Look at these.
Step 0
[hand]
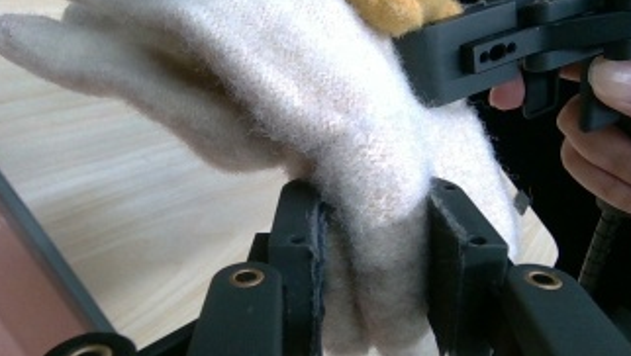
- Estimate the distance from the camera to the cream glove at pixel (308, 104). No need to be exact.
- About 11 cm.
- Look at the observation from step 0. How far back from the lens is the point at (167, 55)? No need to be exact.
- About 11 cm.
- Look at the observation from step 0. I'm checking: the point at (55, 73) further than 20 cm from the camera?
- No.
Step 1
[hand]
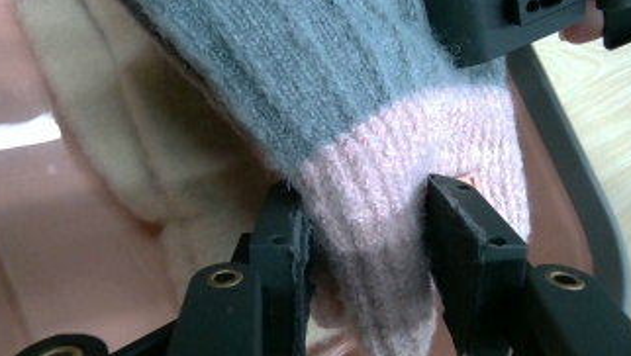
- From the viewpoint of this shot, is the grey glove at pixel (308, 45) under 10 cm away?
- Yes.
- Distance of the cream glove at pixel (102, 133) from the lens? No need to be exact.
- About 14 cm.
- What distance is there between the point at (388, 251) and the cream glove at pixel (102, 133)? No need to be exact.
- About 11 cm.
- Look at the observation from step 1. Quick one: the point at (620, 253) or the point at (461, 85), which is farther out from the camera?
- The point at (620, 253).
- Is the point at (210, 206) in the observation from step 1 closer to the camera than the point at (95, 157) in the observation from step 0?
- Yes.
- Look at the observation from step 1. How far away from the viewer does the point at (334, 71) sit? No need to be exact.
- About 9 cm.
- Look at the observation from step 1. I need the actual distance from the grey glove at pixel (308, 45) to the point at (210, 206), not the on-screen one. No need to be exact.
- About 8 cm.
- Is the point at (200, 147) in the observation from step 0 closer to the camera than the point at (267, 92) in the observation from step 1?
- No.
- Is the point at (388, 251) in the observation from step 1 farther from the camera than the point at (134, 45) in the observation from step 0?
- No.
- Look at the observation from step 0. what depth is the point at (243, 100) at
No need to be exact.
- About 10 cm.
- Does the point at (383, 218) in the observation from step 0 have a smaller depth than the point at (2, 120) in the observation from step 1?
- Yes.
